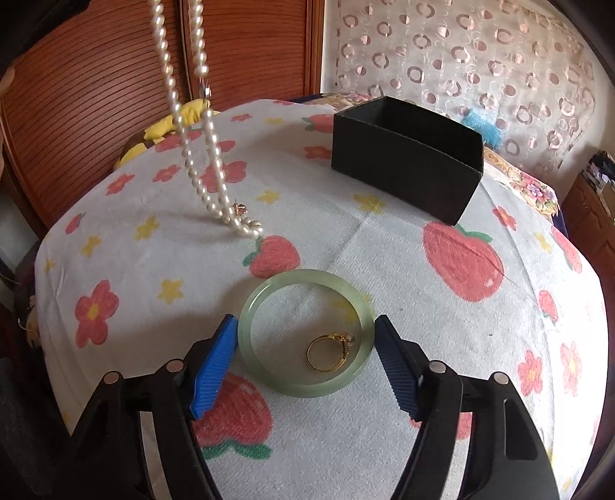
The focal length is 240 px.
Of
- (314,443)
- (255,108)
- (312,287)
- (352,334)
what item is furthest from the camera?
(255,108)

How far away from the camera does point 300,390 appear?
100 mm

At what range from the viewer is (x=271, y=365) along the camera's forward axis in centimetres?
11.0

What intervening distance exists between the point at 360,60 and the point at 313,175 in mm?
2136

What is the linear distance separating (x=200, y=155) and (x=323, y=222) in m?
0.180

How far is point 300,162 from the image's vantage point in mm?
220

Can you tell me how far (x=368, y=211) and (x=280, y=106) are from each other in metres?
0.293

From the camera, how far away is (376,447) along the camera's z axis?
8.3cm

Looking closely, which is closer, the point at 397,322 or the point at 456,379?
the point at 456,379

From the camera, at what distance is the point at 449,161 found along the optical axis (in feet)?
0.448

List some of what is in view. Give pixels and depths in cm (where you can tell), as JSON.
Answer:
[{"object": "matte black box", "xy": [404, 162], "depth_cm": 16.1}, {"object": "pale green bangle", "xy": [306, 331]}]

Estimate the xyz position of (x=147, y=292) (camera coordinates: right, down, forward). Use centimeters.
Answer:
(-10.7, 2.2, 13.3)

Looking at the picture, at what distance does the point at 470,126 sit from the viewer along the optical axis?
130.0 centimetres

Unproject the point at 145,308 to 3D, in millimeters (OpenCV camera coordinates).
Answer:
(-104, 32, 126)

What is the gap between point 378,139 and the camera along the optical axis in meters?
0.161

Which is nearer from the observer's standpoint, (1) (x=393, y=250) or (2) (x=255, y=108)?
(1) (x=393, y=250)

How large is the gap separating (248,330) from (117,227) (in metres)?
0.173

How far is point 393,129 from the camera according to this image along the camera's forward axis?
0.247 meters
